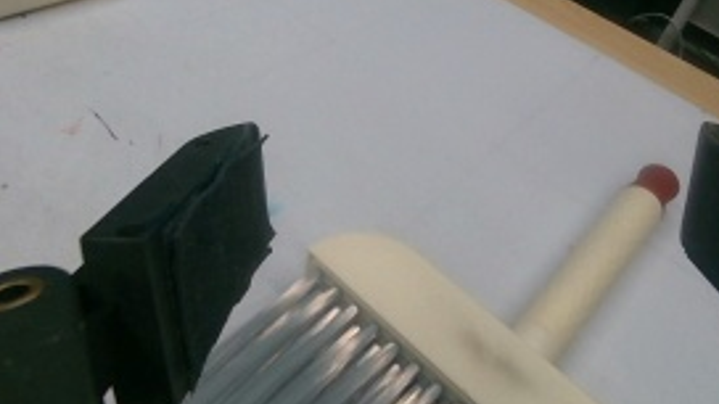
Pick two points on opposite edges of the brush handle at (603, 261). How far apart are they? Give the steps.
True size: about 2.0 cm
Edges: (579, 243), (619, 273)
Size in pixels = sqrt((619 - 579)^2 + (273 - 243)^2) = 50 px
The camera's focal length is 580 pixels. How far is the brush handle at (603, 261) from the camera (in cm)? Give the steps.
Depth = focal length * true size / size in pixels = 580 * 2.0 / 50 = 23.2 cm
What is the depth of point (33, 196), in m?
0.222
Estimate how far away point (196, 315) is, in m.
0.072
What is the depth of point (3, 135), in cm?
23.9
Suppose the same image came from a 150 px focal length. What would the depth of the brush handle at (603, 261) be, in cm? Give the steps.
Depth = focal length * true size / size in pixels = 150 * 2.0 / 50 = 6.0 cm
